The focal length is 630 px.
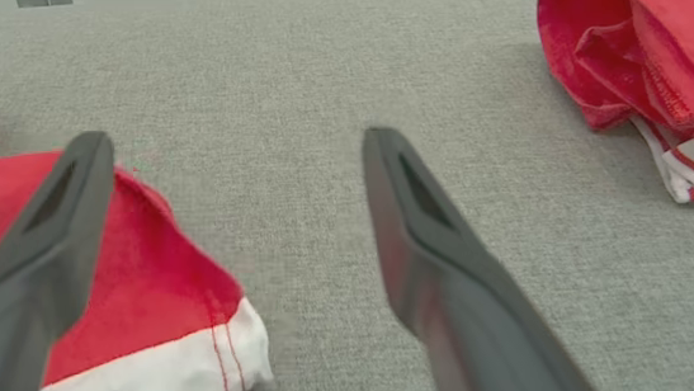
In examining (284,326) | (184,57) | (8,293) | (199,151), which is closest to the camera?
(8,293)

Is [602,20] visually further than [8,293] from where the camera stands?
Yes

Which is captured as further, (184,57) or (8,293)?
(184,57)

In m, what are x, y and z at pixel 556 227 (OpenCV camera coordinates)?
(0.080, 0.011, 0.272)

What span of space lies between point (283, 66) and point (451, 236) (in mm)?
278

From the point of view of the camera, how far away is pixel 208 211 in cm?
26.1

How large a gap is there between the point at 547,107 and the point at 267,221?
0.160 m

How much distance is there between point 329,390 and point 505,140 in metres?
0.153

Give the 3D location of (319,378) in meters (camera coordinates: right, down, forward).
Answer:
(-0.010, 0.058, 0.215)

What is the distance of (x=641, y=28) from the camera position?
276 mm

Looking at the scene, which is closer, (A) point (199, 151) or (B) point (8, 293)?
(B) point (8, 293)

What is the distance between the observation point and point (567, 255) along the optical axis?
0.857ft

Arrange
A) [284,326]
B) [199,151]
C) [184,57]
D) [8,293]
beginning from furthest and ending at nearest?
1. [184,57]
2. [199,151]
3. [284,326]
4. [8,293]

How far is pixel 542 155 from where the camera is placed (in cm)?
30.4

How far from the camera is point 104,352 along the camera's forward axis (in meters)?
0.199

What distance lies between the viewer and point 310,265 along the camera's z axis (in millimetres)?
246

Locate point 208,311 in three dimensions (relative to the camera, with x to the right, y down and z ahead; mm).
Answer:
(-46, 39, 214)

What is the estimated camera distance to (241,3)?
43.1cm

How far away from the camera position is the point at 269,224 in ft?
0.848

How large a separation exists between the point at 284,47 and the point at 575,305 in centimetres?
20.9

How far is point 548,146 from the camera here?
1.013 ft

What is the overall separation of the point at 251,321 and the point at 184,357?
0.024 metres
